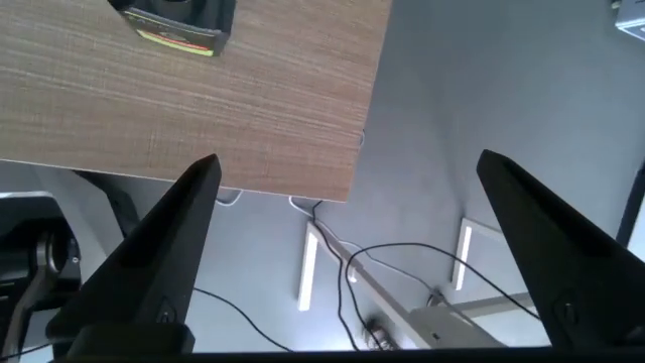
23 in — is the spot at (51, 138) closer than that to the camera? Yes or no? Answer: Yes.
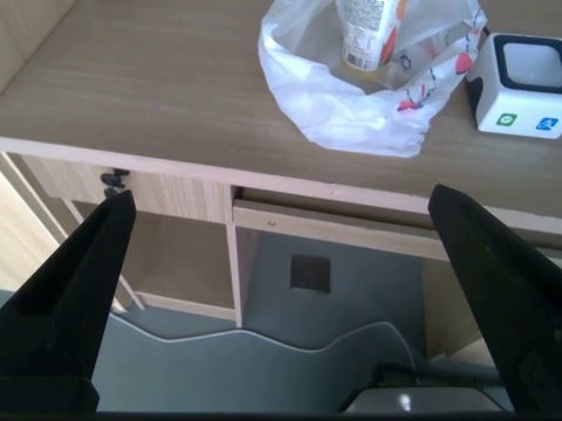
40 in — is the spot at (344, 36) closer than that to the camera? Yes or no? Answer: Yes.
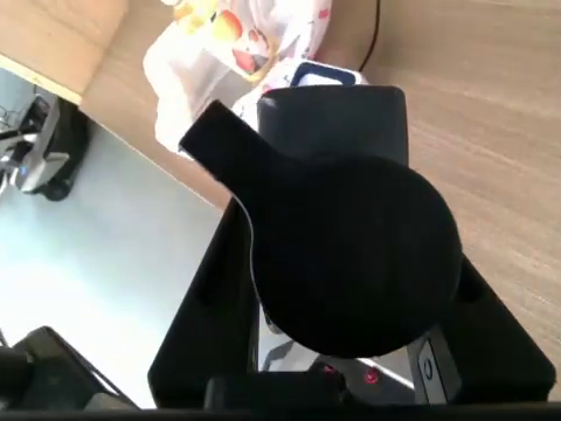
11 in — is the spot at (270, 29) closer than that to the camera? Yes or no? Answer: No.
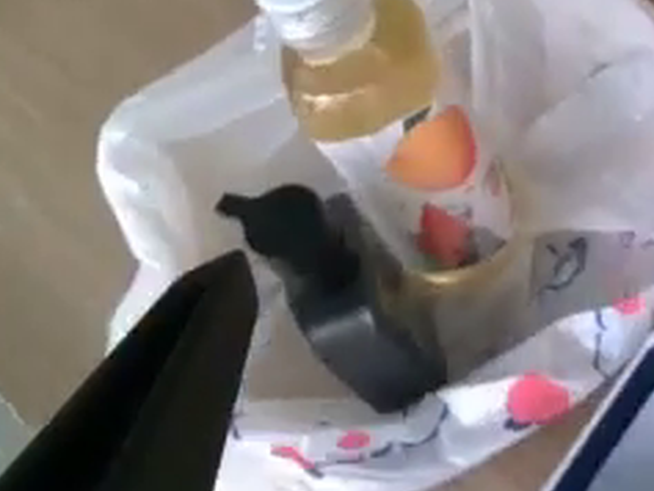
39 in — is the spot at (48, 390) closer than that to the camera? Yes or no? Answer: Yes.
